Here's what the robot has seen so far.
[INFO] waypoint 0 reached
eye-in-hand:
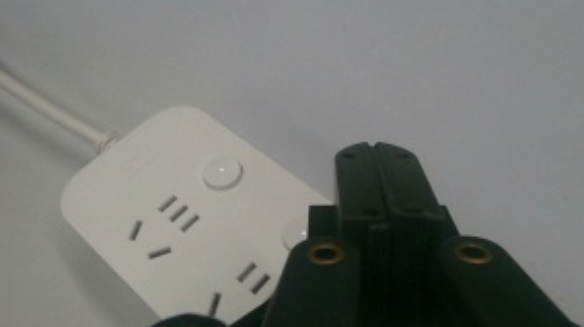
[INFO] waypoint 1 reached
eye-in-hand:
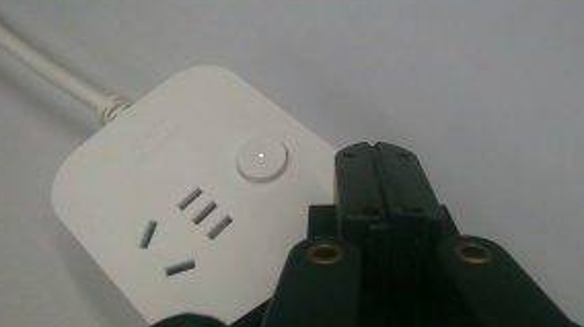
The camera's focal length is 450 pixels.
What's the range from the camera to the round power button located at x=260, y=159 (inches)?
5.1
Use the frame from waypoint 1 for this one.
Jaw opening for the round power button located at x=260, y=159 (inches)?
0.6
